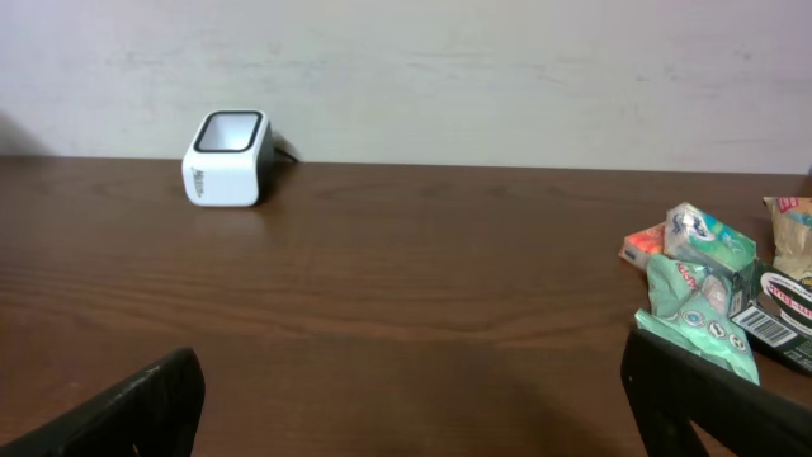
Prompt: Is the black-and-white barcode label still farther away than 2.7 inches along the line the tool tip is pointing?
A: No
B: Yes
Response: B: Yes

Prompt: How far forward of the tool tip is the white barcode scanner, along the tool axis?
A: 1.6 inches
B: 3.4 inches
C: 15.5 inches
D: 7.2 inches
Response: C: 15.5 inches

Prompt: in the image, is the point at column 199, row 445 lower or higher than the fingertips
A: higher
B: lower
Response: B: lower

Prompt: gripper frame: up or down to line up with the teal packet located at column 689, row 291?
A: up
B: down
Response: B: down

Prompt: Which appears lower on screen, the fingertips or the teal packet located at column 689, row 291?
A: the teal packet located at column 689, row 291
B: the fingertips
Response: B: the fingertips

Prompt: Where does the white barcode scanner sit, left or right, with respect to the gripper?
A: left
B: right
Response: A: left

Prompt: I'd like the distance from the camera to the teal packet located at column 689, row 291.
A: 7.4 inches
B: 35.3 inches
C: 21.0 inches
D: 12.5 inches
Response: D: 12.5 inches

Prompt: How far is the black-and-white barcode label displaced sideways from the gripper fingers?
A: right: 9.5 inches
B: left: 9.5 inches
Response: A: right: 9.5 inches

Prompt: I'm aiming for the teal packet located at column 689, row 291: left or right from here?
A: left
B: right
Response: B: right

